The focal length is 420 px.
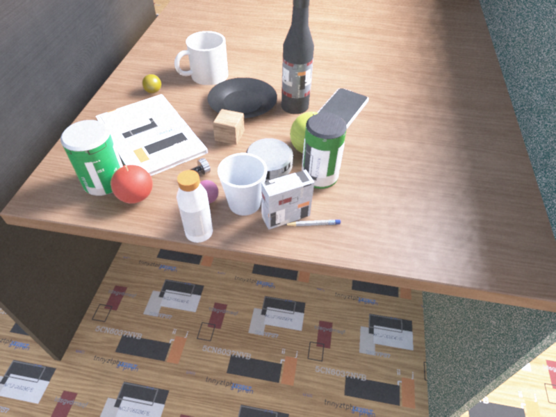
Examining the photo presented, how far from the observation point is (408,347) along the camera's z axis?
50.94 inches

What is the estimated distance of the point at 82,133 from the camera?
25.94 inches

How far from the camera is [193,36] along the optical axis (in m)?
0.926

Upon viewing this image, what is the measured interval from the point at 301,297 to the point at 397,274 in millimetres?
803

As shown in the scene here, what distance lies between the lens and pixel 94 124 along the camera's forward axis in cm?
67.4

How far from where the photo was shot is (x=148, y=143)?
79.6cm

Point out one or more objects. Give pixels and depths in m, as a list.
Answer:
- bottle (297, 61): 0.788 m
- bolt (201, 167): 0.745 m
- mug (205, 61): 0.900 m
- cup (242, 175): 0.705 m

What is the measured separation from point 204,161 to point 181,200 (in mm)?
163

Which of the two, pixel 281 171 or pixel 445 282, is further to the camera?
pixel 281 171

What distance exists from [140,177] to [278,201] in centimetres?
23.0

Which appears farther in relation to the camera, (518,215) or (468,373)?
(468,373)

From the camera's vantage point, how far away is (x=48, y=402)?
1.171 meters

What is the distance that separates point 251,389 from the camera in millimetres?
1203

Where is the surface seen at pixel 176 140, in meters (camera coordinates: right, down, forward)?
(-0.195, -0.132, 0.804)

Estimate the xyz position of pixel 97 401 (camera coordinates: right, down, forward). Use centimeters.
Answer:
(-50.8, 54.3, 117.5)

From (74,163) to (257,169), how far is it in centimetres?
29.2

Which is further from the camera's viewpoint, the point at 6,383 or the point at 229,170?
the point at 6,383

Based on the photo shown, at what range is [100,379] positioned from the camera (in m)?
1.213
